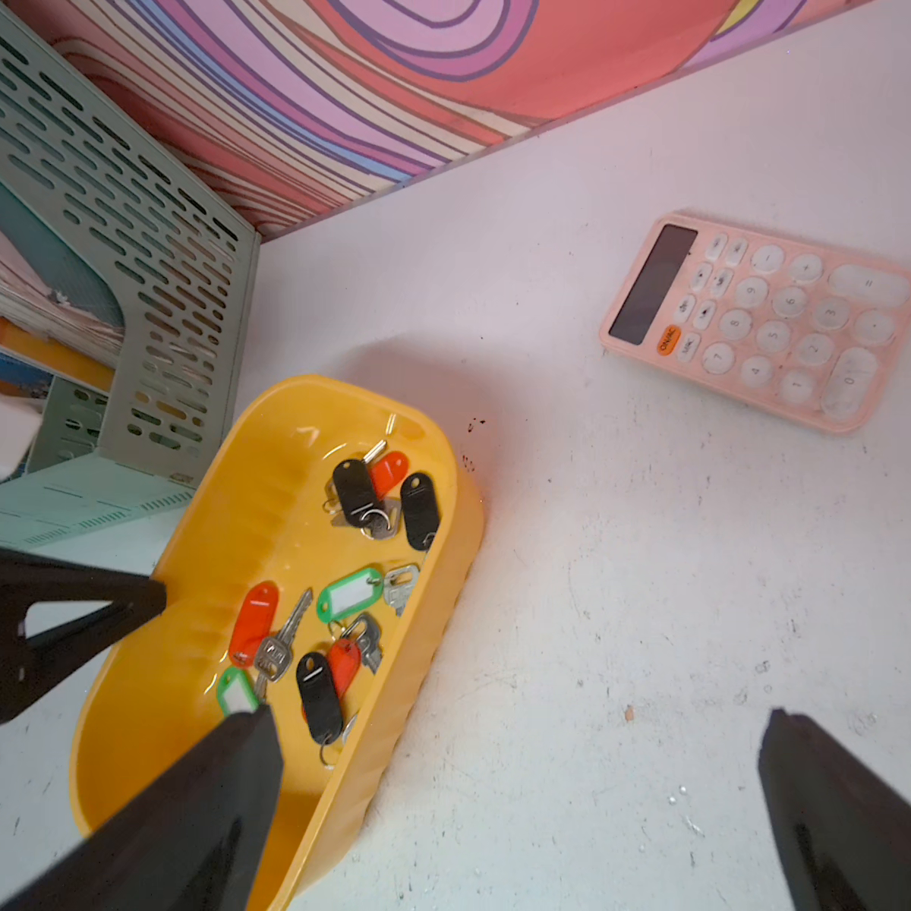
Compared with the black tag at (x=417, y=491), the calculator sits to the right in the photo.
The vertical direction in the picture that takes the calculator to the black tag is down.
